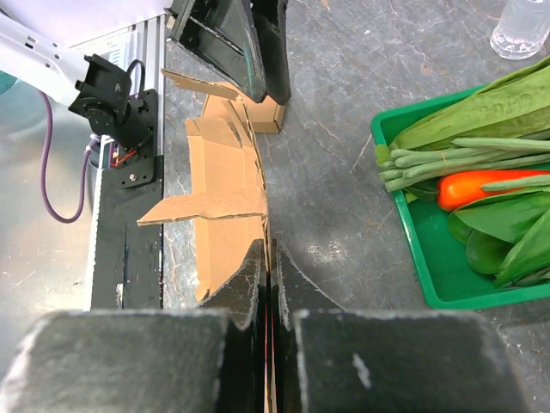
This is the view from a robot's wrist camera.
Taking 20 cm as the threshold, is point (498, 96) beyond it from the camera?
Yes.
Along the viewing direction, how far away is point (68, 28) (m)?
0.715 m.
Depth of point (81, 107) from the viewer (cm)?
46.2 cm.
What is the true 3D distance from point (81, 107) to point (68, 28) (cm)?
39.4 cm.
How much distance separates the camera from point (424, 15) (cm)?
54.2 cm.
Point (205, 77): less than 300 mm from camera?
No.
